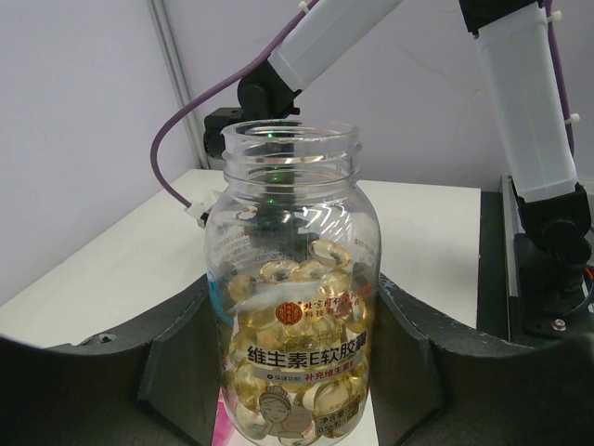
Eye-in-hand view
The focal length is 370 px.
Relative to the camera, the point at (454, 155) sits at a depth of 29.3 in.
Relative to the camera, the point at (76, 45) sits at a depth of 26.6 in.
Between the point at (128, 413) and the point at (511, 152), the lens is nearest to the point at (128, 413).
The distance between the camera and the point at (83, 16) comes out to 26.7 in.
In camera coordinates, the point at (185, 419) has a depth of 3.3 in.
